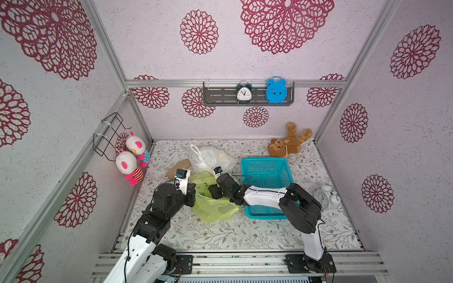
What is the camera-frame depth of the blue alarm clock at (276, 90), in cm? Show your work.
Actual size ≈ 11.3 cm
Edge pixels: (265, 90), (287, 90)
Apparent size = 287 − 265 = 22 px
Focal length ≈ 180 px
Distance from the camera = focal length × actual size / apparent size = 180 × 11.3 / 22 = 92.5 cm
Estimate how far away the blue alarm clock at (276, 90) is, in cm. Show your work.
Actual size ≈ 15.0 cm
Edge pixels: (276, 76), (276, 103)
Apparent size = 103 − 76 = 27 px
Distance from the camera = focal length × actual size / apparent size = 180 × 15.0 / 27 = 100.0 cm
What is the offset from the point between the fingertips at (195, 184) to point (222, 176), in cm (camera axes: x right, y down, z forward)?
11.6, -3.3, 0.0
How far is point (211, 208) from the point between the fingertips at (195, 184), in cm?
12.3
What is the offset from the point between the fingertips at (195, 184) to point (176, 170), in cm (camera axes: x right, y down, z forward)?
-4.6, -6.9, -11.9
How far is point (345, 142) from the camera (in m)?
1.001
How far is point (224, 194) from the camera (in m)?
0.794
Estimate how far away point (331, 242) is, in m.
0.818
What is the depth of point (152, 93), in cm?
100.5
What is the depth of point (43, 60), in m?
0.541
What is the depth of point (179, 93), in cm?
101.3
